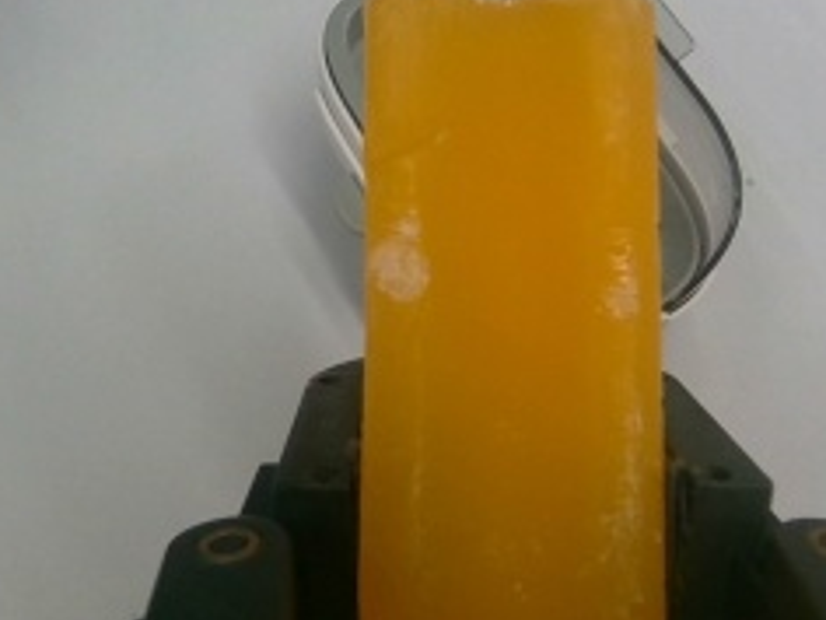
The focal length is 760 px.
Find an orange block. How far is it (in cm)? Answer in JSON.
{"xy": [512, 439], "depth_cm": 7.3}
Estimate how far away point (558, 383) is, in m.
0.074
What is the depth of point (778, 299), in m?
0.242
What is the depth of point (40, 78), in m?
0.260
